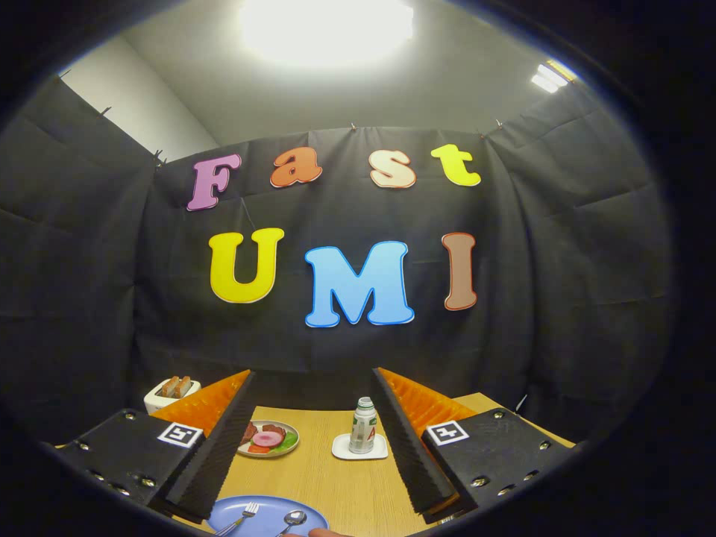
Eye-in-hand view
1. From where the camera is, is the spot at pixel column 122, row 319 the more distant one compared to the white coaster at column 342, row 447?
Yes
2. Of the two, the spot at pixel column 282, row 127 and the spot at pixel column 280, row 311, which one is farther back?
The spot at pixel column 282, row 127
3. For this image, determine the depth of the spot at pixel column 294, row 324. Answer in cm.
73.7 centimetres
